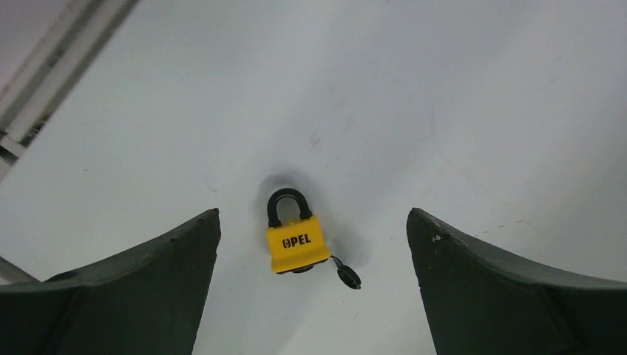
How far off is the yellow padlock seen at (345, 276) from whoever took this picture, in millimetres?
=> 271 mm
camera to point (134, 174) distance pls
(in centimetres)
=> 25.8 cm
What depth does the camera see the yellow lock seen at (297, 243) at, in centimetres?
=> 24.9 cm
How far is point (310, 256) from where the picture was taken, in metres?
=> 0.250 m
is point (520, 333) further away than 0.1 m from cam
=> No
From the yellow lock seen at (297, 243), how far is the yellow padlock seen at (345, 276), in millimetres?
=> 56 mm
